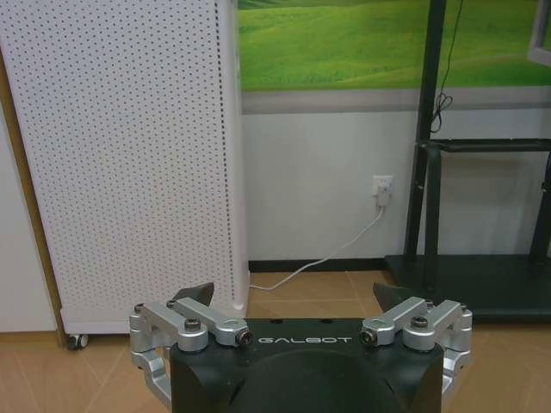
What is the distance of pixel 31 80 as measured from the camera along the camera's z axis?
81.4cm

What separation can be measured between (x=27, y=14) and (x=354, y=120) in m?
1.048

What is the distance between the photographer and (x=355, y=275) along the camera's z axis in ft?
4.872

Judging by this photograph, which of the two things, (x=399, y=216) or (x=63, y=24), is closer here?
(x=63, y=24)

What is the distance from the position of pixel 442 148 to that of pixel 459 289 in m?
0.506

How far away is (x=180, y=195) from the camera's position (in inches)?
35.72

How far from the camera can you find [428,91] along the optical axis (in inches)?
46.42

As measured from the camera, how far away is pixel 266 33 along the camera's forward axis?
4.036ft

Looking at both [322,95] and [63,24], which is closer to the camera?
[63,24]

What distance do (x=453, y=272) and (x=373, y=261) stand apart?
32.8 cm

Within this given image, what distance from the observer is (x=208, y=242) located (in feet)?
3.115

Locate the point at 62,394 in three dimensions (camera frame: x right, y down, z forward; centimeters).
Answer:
(-56.7, 48.3, 88.7)

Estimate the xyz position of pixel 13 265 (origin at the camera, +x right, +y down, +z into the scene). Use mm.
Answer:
(-750, 152, 953)

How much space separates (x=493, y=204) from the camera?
1442 mm

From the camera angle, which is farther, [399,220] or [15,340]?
[399,220]

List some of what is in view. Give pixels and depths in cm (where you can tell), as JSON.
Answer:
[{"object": "wall socket", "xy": [383, 188], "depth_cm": 138.1}, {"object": "cable", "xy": [308, 266]}]

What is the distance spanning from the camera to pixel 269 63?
1263 mm

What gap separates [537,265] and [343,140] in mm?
933
